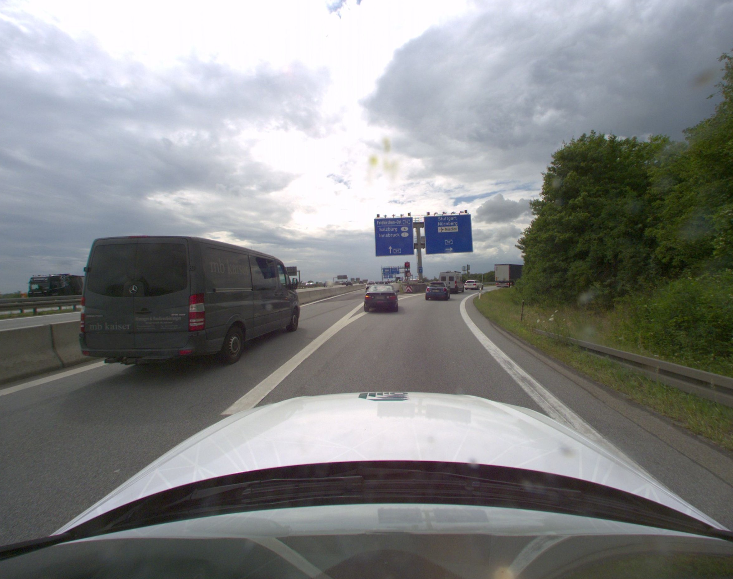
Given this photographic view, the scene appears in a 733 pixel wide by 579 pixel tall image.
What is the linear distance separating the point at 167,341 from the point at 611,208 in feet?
53.7

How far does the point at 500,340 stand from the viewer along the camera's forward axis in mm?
7370

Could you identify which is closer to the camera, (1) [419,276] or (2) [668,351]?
(2) [668,351]

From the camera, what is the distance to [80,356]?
3740 millimetres

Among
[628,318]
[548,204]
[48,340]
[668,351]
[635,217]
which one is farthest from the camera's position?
[548,204]

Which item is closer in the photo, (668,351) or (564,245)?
(668,351)

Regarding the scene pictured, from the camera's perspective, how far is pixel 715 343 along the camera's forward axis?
5.79 meters

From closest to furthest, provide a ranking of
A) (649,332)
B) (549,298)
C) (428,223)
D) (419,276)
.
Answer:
(649,332), (549,298), (428,223), (419,276)

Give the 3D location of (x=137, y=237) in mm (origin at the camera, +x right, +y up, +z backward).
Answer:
(-2817, 633, -3836)

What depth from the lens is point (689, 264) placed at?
9131mm

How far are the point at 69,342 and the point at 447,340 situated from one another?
6.77 m

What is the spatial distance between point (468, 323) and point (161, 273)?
904 centimetres

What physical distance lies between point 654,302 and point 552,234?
28.9 feet

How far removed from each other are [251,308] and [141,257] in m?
2.88

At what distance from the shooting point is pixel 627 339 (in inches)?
310

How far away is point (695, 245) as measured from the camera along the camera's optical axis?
835 centimetres

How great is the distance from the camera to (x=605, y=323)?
416 inches

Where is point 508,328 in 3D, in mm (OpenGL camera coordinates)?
(4266, -1146, -8848)

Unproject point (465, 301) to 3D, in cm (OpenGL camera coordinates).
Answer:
(720, -86, -2140)

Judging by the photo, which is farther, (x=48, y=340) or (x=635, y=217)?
(x=635, y=217)

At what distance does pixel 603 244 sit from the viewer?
41.9ft

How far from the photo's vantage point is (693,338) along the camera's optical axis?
604 centimetres

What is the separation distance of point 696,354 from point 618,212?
8.82m
